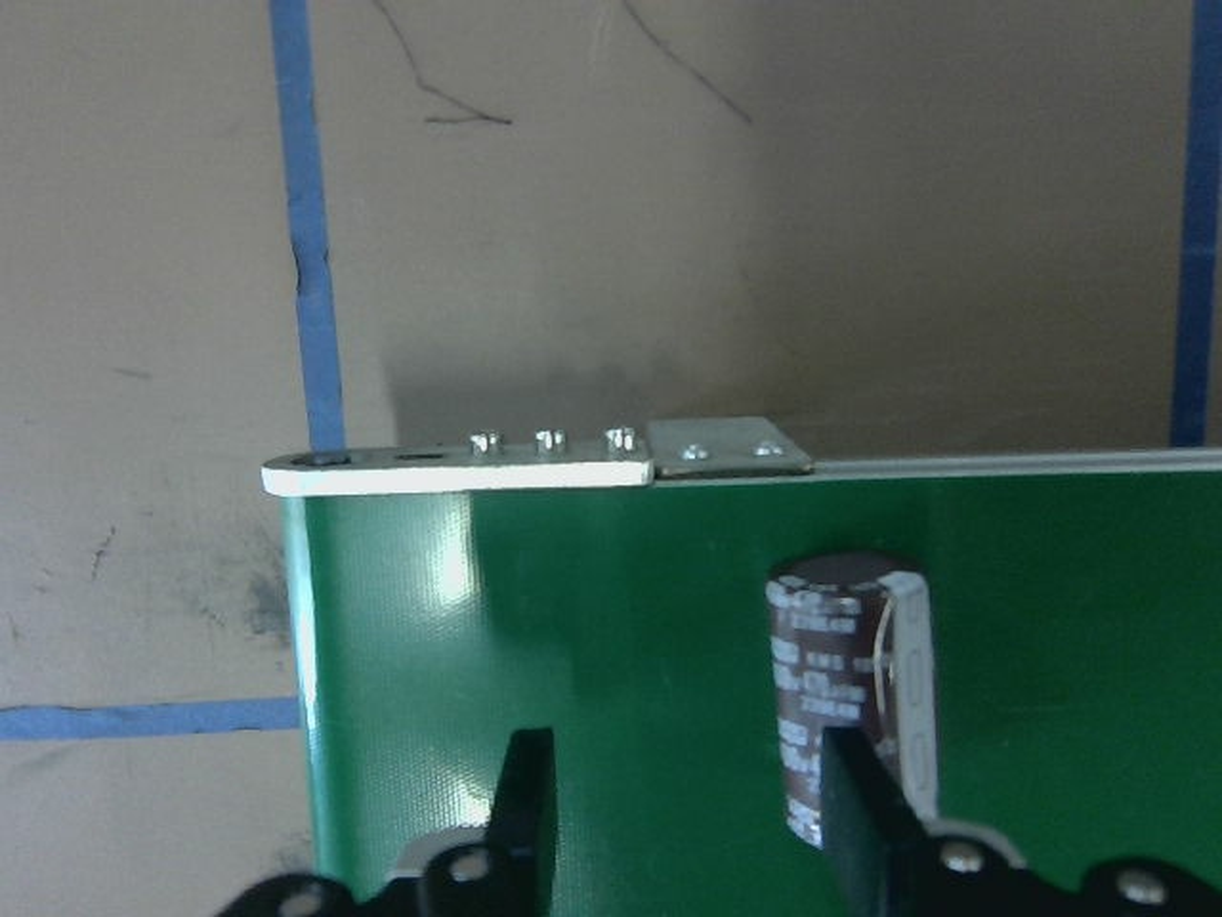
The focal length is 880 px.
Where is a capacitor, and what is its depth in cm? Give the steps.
Location: (850, 612)
Edges: (777, 704), (932, 690)
Apparent span = √((932 − 777)² + (704 − 690)²) = 156 px
Physical span ≈ 3.1 cm
Depth = focal length × physical span / apparent span = 880 × 3.1 / 156 = 17.5 cm
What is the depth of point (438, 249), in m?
0.24
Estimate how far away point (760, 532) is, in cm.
18.3
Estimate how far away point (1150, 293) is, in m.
0.24
